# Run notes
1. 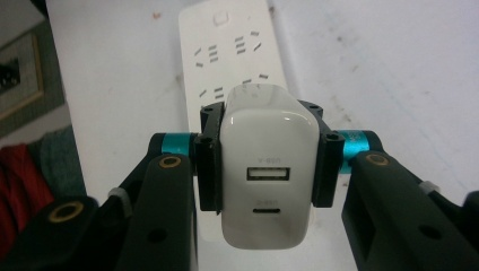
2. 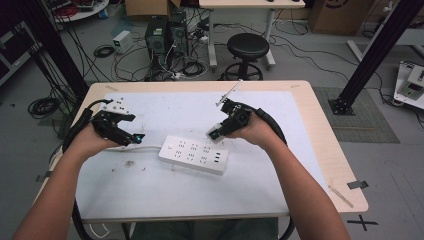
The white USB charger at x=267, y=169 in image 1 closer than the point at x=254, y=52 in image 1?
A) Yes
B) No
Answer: A
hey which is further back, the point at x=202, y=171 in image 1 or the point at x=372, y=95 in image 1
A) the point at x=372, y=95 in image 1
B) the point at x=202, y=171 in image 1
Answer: A
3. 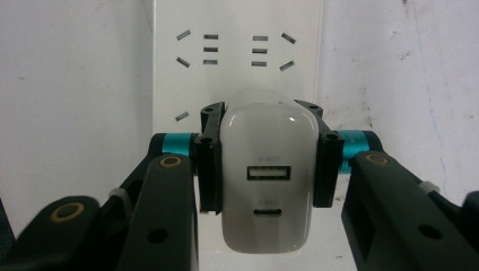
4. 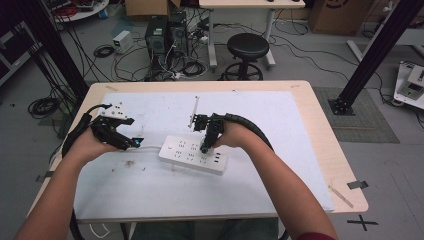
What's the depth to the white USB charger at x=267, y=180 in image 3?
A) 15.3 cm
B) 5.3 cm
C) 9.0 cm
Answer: C
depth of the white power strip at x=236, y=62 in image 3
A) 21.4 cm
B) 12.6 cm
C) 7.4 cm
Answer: B
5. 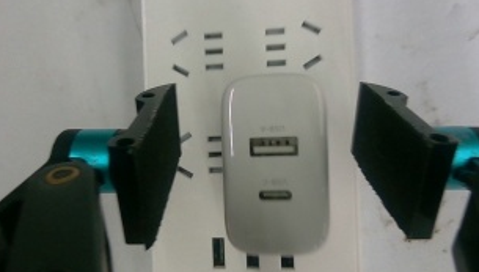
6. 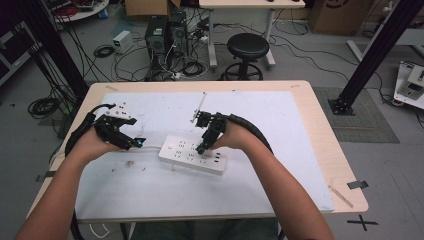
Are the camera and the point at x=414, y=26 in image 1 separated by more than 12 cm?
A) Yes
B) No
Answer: A
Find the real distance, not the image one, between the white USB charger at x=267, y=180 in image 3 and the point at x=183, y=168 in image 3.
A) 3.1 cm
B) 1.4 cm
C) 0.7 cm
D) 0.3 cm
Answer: A
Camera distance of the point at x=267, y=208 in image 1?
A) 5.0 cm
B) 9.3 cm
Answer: B
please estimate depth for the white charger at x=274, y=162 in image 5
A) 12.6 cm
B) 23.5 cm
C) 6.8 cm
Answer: A
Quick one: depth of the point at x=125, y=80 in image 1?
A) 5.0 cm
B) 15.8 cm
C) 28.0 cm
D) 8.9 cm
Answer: C
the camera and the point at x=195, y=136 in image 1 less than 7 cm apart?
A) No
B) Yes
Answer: A
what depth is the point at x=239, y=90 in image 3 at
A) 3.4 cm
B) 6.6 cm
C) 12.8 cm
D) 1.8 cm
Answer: C
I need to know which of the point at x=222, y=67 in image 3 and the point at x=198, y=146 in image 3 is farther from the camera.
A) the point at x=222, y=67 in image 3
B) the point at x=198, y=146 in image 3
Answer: A
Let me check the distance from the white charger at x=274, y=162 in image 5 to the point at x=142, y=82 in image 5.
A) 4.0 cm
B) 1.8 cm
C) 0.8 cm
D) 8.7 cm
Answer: D
